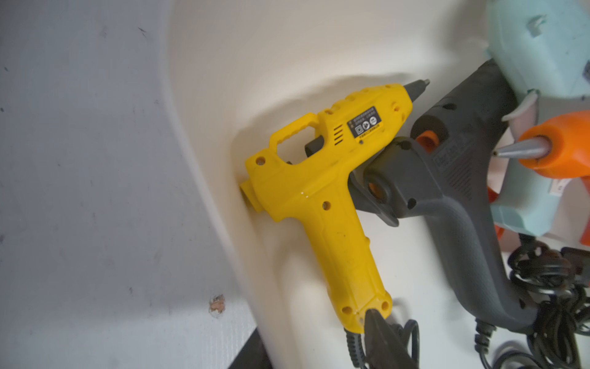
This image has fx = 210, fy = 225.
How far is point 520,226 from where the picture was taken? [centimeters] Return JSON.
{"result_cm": 12.9}
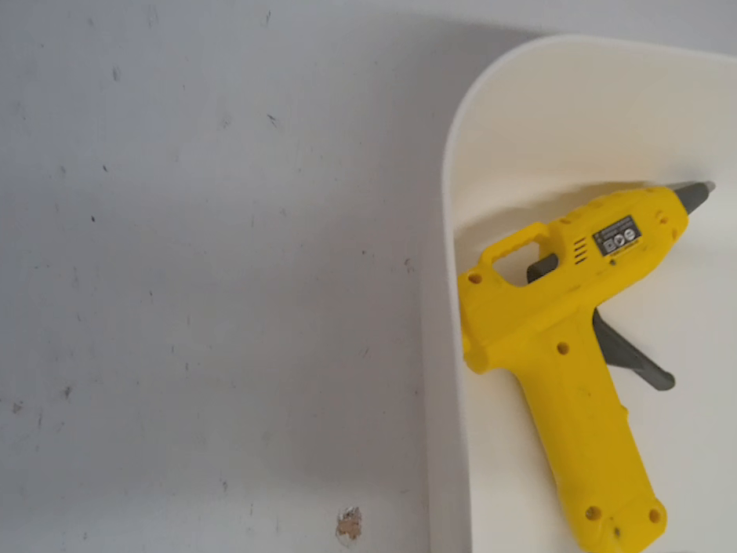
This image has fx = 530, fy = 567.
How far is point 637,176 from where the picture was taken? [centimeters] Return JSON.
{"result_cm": 22.1}
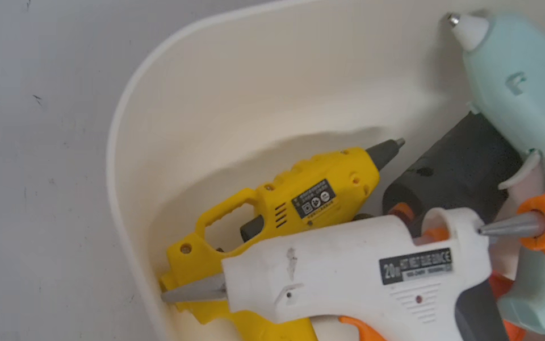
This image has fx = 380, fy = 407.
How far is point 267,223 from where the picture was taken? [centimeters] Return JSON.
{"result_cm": 15.8}
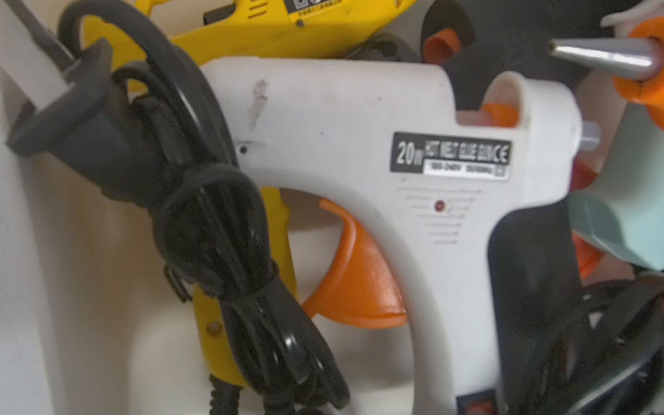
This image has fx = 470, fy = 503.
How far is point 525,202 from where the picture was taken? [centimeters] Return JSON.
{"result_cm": 11.4}
